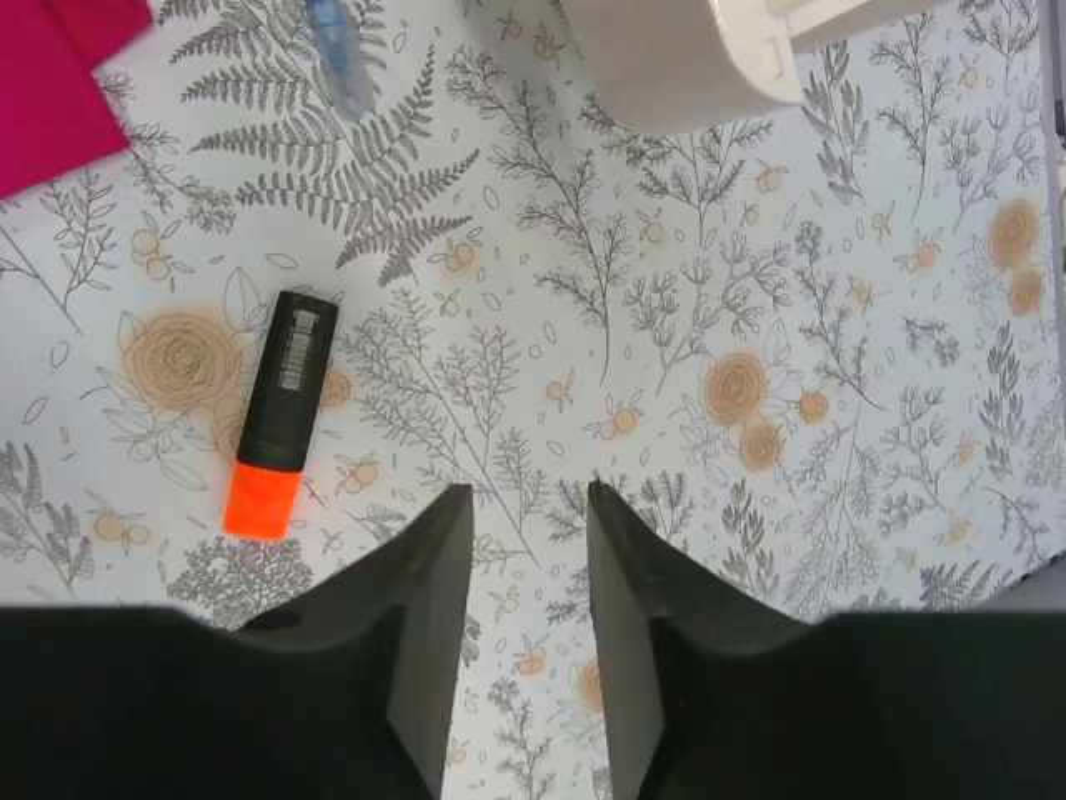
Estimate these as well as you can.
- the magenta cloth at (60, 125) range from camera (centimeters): 22.2
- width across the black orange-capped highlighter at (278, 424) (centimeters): 2.5
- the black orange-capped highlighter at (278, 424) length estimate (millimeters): 104
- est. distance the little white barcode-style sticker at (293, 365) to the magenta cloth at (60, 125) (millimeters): 112
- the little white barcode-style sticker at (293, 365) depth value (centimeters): 26.6
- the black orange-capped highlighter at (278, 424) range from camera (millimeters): 268
